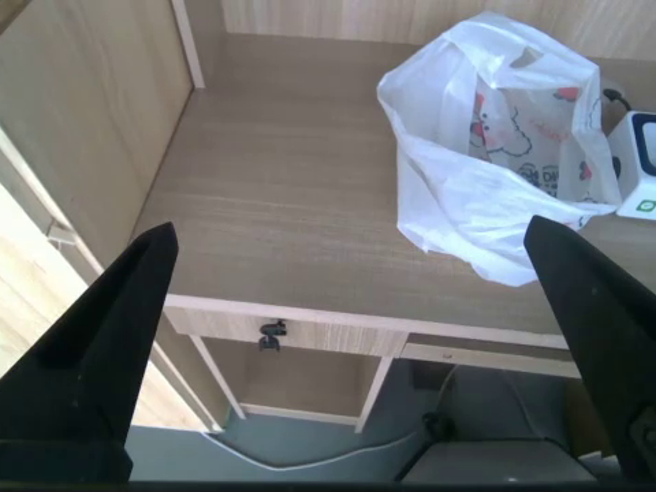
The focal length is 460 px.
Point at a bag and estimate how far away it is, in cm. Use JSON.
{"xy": [491, 101], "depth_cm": 59.0}
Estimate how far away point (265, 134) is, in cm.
58.1
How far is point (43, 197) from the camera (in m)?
0.347
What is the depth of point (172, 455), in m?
1.007
